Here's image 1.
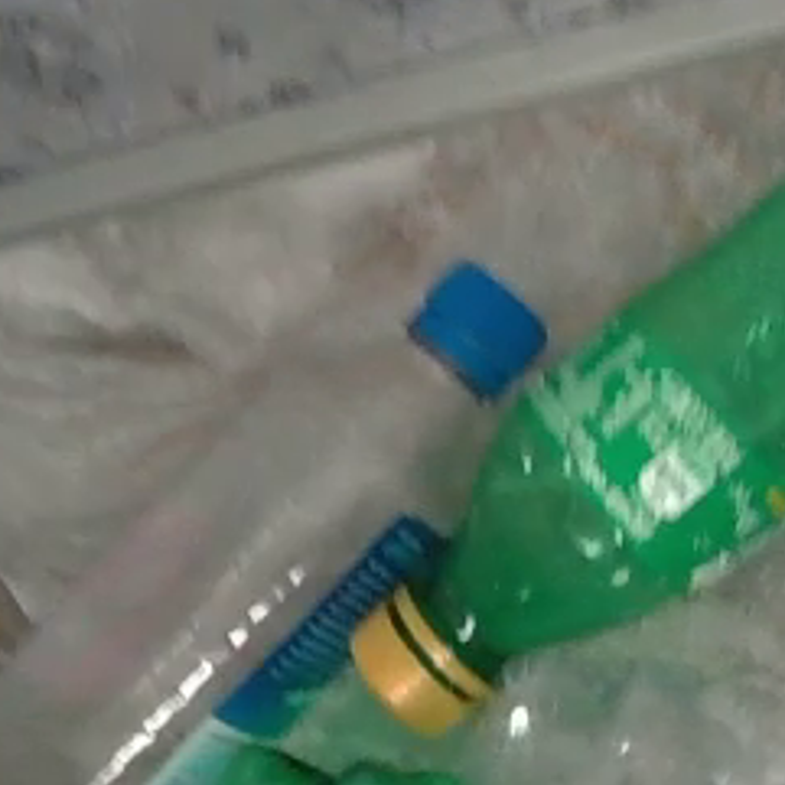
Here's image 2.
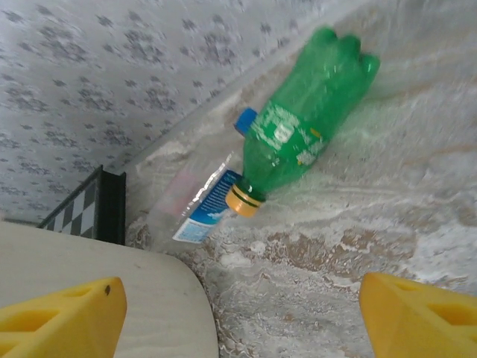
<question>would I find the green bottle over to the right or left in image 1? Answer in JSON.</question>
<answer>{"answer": "right"}</answer>
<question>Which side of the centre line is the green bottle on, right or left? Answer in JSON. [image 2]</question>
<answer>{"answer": "right"}</answer>
